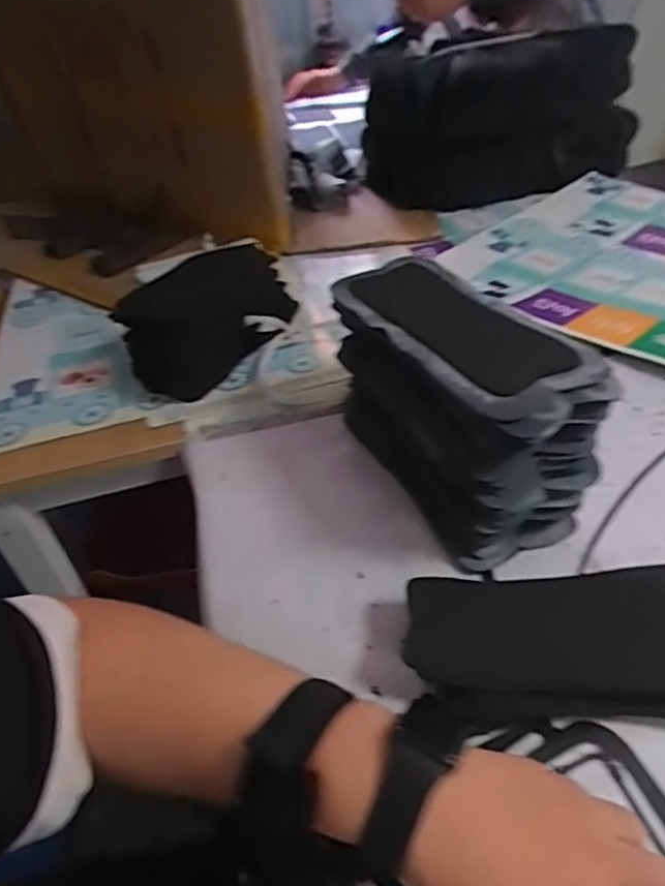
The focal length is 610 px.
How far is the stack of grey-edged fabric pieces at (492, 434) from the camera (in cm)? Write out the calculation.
Edge pixels: (462, 281), (462, 571)
True span ≈ 22.8 cm
Span in pixels = 571 − 281 = 290 px
Distance = focal length × true span ÷ span in pixels = 610 × 22.8 ÷ 290 = 48.0 cm
